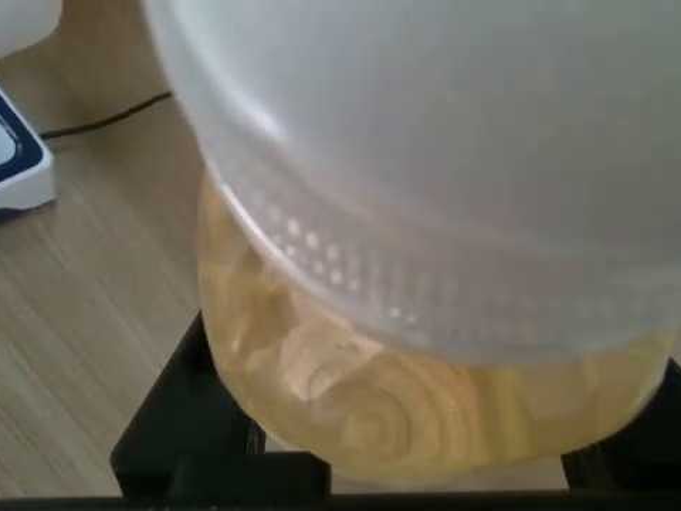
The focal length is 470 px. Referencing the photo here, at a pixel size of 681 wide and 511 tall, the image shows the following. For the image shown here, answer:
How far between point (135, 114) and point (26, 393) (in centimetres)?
25.3

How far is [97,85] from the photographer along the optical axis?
42.5 centimetres

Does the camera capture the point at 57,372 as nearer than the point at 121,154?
Yes

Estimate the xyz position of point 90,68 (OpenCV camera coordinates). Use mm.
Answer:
(-227, -170, 427)

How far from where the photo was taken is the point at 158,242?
41.4 centimetres

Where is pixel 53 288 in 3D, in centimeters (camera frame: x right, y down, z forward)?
(-21.9, 2.5, 36.0)

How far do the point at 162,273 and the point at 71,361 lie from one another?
0.10 meters

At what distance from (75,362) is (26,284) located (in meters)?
0.07

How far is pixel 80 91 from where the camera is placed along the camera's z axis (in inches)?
16.37

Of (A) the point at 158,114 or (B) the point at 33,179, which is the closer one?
(B) the point at 33,179

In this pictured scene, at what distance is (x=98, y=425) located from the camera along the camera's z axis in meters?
0.35

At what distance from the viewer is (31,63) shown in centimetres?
40.1

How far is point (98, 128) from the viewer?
414mm

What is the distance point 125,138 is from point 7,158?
124mm

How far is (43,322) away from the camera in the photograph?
350 mm

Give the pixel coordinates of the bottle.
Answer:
(427, 383)

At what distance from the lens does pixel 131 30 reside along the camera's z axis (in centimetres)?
46.0
